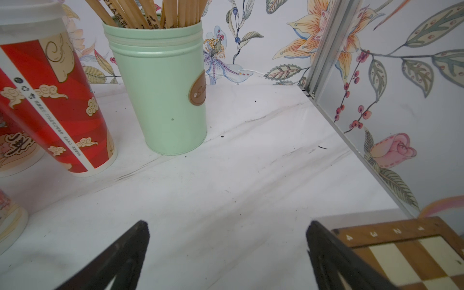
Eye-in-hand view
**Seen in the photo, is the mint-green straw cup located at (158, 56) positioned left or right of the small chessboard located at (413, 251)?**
left

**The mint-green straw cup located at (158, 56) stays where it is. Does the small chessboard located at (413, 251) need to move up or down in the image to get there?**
up

